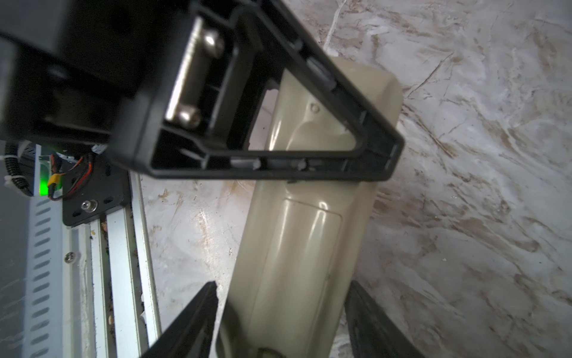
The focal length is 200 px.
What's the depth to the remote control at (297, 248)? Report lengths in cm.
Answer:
7.4 centimeters
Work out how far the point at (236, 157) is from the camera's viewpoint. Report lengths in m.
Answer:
0.063 meters
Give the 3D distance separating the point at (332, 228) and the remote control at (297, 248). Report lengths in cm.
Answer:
1.4 centimeters
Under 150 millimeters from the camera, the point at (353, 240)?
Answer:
Yes
